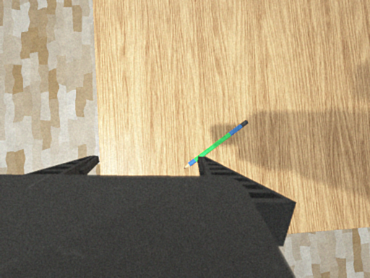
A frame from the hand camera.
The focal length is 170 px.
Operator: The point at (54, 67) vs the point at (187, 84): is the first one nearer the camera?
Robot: Nope
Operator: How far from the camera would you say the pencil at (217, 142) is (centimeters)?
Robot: 30.7 centimetres
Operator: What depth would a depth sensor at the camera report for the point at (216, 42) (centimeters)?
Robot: 32.4 centimetres
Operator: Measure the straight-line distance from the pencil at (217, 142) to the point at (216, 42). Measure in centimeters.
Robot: 19.6 centimetres
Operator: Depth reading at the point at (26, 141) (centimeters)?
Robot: 103.9 centimetres
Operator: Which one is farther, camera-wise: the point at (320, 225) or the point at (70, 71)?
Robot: The point at (70, 71)
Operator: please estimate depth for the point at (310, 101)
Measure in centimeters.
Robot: 32.3 centimetres
